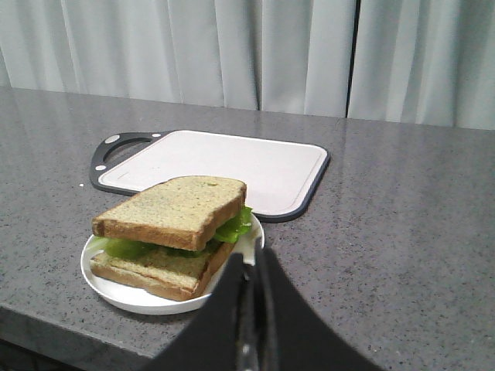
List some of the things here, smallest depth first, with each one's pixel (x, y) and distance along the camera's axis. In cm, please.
1. sandwich: [168, 239], 32.4 cm
2. white plate: [134, 300], 34.6 cm
3. white cutting board: [280, 177], 55.3 cm

